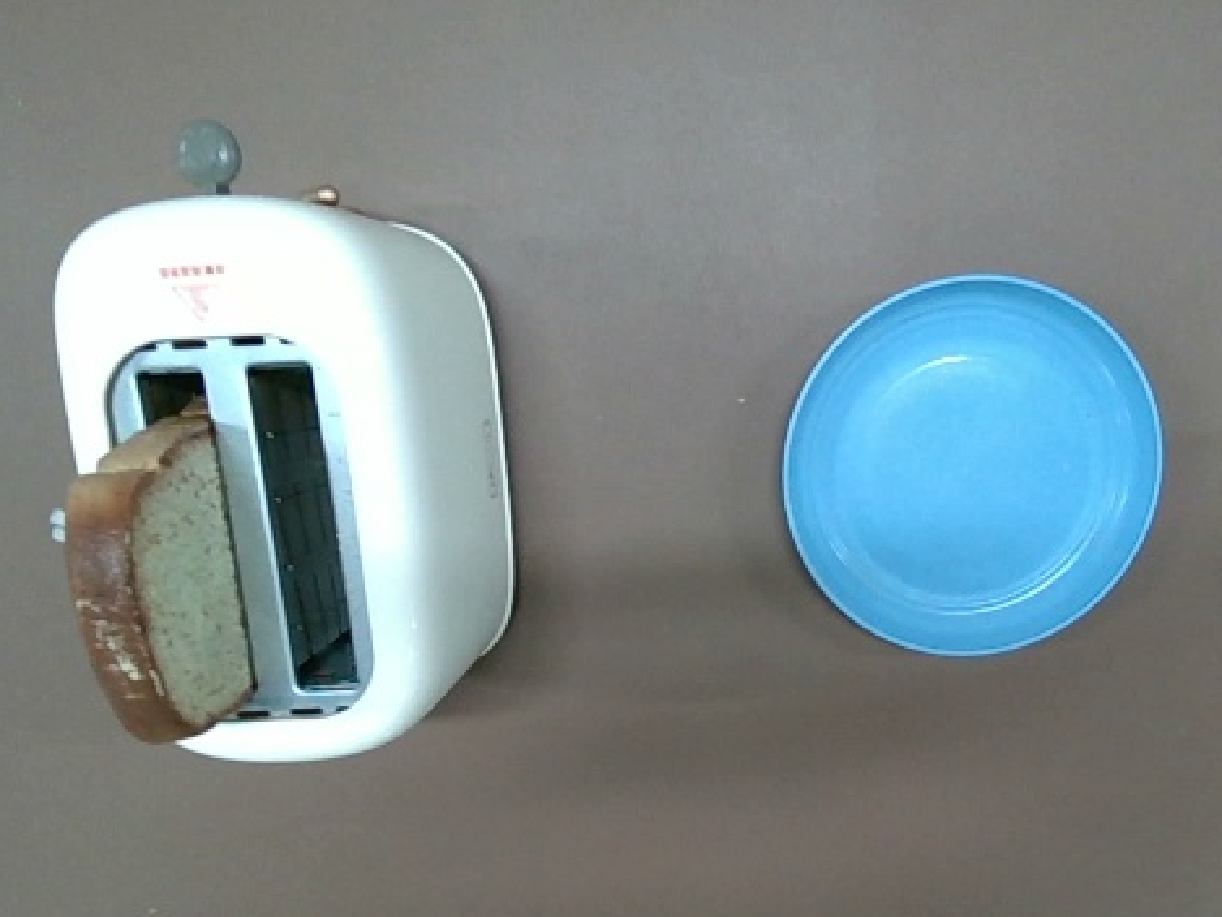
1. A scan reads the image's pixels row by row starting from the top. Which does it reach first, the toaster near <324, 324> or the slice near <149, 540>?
the toaster
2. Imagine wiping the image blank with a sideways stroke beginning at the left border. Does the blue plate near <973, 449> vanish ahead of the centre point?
no
